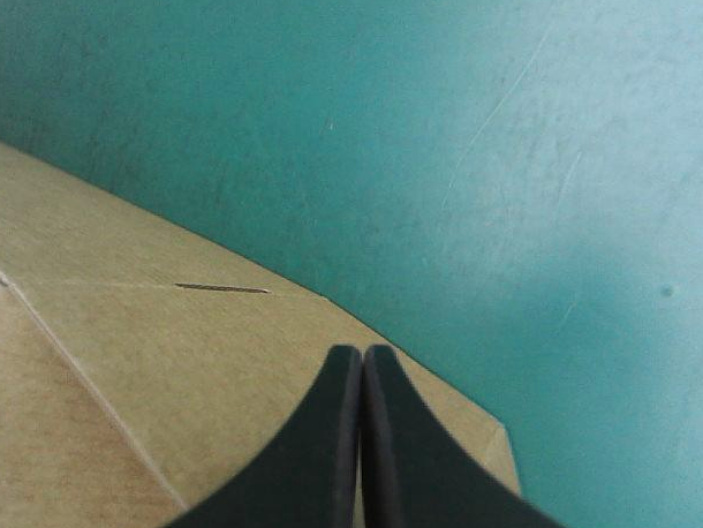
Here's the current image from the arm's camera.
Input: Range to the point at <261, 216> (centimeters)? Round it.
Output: ~30 cm
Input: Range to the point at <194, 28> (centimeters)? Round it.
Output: ~32 cm
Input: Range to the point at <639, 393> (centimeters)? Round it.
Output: ~24 cm
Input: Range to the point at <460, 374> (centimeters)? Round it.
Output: ~27 cm
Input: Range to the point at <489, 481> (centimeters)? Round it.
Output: ~7 cm
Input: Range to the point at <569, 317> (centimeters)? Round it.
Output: ~25 cm
